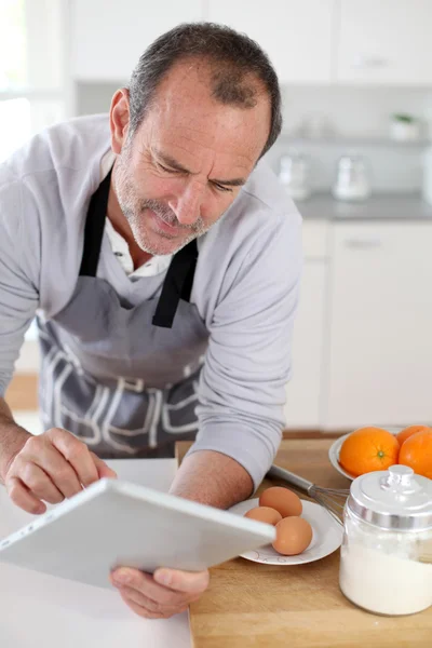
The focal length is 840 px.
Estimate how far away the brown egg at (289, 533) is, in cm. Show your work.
Opposite edges: (275, 536), (312, 536)
True size ≈ 4.6 cm
Size in the image = 312 - 275 = 37 px
Distance = focal length · true size / size in the image = 840 · 4.6 / 37 = 104.4 cm
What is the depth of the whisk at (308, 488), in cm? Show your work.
Opposite edges: (271, 465), (344, 511)
True size ≈ 12.2 cm
Size in the image = √((344 - 271)² + (511 - 465)²) = 86 px
Distance = focal length · true size / size in the image = 840 · 12.2 / 86 = 119.2 cm
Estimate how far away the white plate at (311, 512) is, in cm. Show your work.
Opposite edges: (231, 512), (333, 517)
True size ≈ 13.3 cm
Size in the image = √((333 - 231)² + (517 - 512)²) = 102 px
Distance = focal length · true size / size in the image = 840 · 13.3 / 102 = 109.5 cm
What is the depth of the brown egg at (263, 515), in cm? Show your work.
Opposite edges: (247, 511), (281, 519)
True size ≈ 4.5 cm
Size in the image = √((281 - 247)² + (519 - 511)²) = 35 px
Distance = focal length · true size / size in the image = 840 · 4.5 / 35 = 108.0 cm
